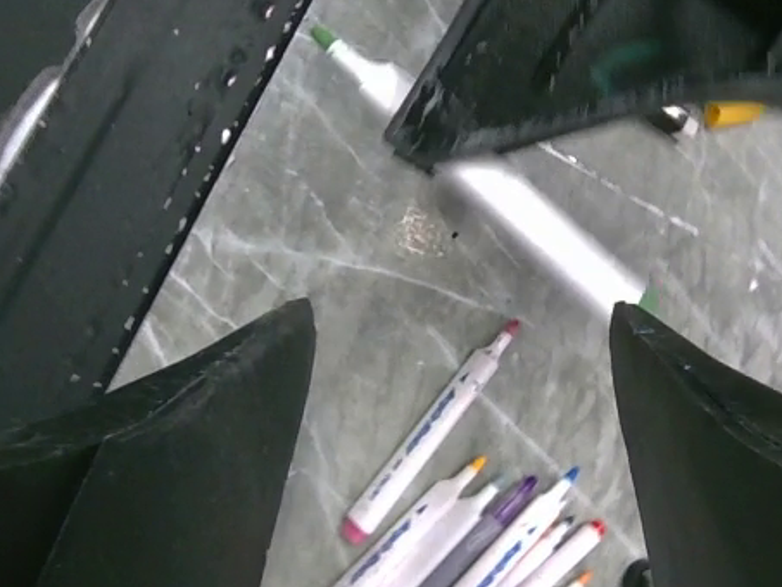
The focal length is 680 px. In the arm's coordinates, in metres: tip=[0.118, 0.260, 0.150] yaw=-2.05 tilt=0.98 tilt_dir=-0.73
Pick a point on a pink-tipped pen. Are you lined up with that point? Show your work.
Pink-tipped pen: pixel (432, 430)
Going straight down, the gripper lands at: (354, 296)
Gap right in the image ≈ 0.031 m
Gap up in the image ≈ -0.056 m
Image right, in the arm's axes = (cos(yaw), sin(yaw)) = (cos(-2.05), sin(-2.05)) = (-0.461, -0.887)
Image up, in the arm's axes = (-sin(yaw), cos(yaw)) = (0.887, -0.461)
Move = gap right * image right + gap up * image up = 0.031 * (-0.461, -0.887) + (-0.056) * (0.887, -0.461) = (-0.064, -0.002) m
Goal = tip + move = (0.118, 0.260) + (-0.064, -0.002) = (0.054, 0.258) m
Distance to move = sqrt((-0.064)^2 + (-0.002)^2) = 0.064 m
Lined up (within 0.02 m)? 0.064 >= 0.02, so no
